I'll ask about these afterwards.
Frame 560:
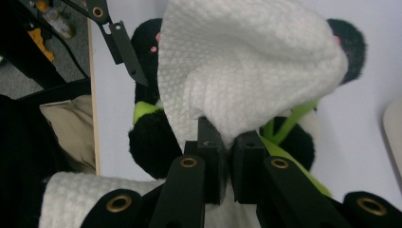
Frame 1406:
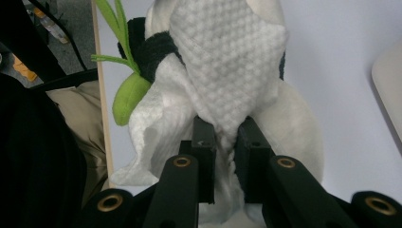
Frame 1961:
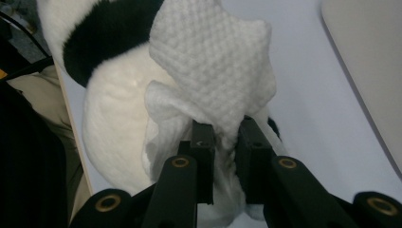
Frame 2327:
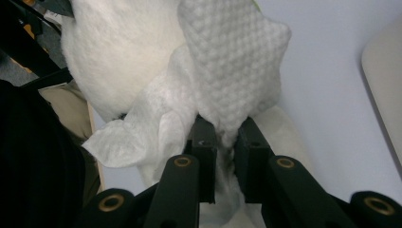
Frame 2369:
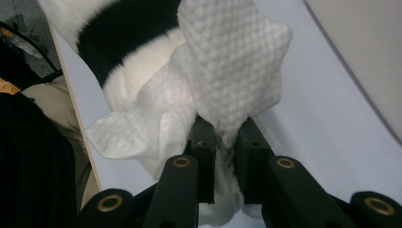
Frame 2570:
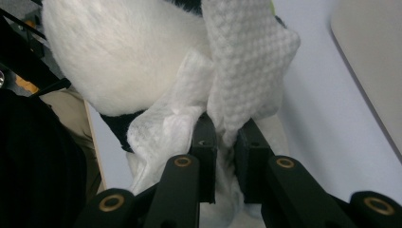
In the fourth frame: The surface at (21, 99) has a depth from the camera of 0.318 metres.
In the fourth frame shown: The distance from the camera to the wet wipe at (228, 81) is 0.085 metres.
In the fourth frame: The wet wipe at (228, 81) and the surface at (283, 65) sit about 0.184 metres from each other.
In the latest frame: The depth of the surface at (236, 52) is 0.078 metres.
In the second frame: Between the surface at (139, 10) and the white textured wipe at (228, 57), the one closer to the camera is the white textured wipe at (228, 57).
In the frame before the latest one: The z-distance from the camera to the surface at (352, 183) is 0.197 metres.
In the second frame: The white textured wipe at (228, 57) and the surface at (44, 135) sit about 0.315 metres from each other.
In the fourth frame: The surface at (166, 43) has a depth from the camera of 0.100 metres.
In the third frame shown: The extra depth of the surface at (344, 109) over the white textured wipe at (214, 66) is 0.136 metres.
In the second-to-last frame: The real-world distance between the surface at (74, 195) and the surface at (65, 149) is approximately 0.074 metres.
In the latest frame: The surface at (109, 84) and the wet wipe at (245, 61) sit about 0.067 metres from each other.
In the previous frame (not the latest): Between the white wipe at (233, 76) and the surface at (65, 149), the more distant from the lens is the surface at (65, 149).
